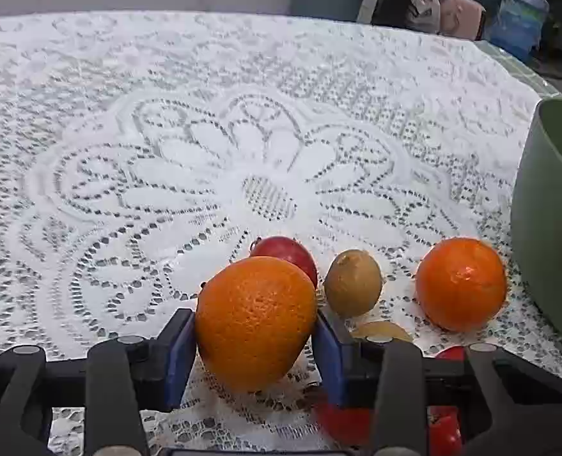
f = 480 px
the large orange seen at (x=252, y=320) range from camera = 13 centimeters
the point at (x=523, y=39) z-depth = 213 centimeters
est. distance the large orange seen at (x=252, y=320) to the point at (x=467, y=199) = 22 centimeters
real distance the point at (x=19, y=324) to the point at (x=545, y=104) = 30 centimeters
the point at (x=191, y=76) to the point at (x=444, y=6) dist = 213 centimeters
